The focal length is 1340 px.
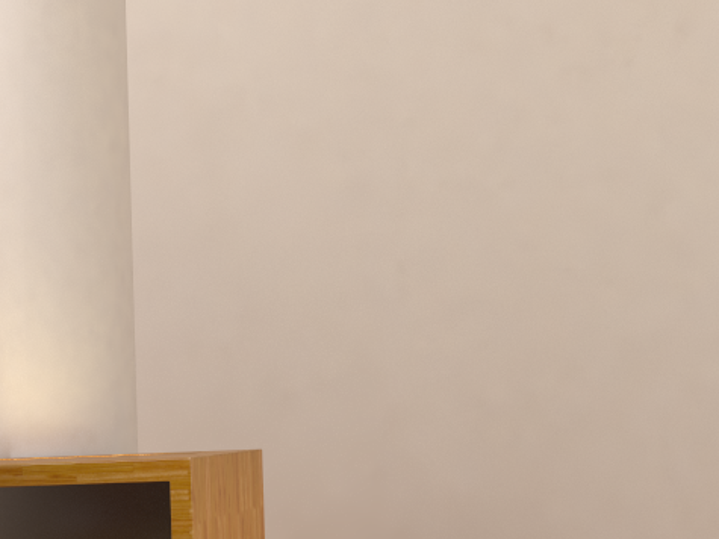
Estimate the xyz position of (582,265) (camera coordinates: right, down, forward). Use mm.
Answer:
(898, -16, 5379)

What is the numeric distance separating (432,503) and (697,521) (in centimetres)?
106

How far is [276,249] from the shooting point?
5548mm

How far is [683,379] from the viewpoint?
17.3ft

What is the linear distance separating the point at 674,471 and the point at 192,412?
77.3 inches

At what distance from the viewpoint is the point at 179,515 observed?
2916mm

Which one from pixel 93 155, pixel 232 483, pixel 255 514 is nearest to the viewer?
pixel 232 483

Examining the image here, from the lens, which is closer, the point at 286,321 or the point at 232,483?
the point at 232,483

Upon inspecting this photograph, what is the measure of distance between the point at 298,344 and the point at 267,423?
1.13ft

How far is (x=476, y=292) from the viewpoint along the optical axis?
5420mm

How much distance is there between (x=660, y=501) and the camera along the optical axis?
17.2 feet

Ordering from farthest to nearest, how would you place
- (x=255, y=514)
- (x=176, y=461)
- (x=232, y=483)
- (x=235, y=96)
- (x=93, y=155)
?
(x=235, y=96)
(x=93, y=155)
(x=255, y=514)
(x=232, y=483)
(x=176, y=461)

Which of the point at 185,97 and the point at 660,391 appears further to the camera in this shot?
the point at 185,97

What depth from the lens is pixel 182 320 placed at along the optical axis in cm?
556

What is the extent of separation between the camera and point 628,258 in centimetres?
536

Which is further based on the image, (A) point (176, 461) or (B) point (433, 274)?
(B) point (433, 274)

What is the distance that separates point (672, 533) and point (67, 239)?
2.71 m

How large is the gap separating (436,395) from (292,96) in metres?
1.36

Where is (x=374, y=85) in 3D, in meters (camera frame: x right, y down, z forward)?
(0.07, -0.75, 5.57)

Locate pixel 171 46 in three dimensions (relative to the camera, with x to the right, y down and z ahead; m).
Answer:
(-0.76, -0.91, 5.69)

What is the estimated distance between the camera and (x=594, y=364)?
5330mm

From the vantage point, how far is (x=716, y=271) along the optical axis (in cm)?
531

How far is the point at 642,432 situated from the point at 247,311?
1675 mm
